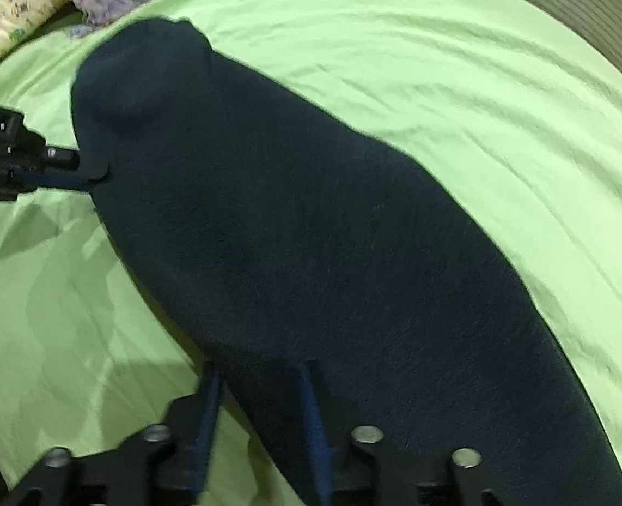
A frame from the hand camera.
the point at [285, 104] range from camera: 7.9 inches
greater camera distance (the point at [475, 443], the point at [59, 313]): the point at [59, 313]
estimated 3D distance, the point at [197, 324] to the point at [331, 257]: 2.6 inches
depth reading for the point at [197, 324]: 5.5 inches
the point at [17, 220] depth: 7.9 inches
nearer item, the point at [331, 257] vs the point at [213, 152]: the point at [331, 257]
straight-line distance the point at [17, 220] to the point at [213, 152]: 7.4 inches
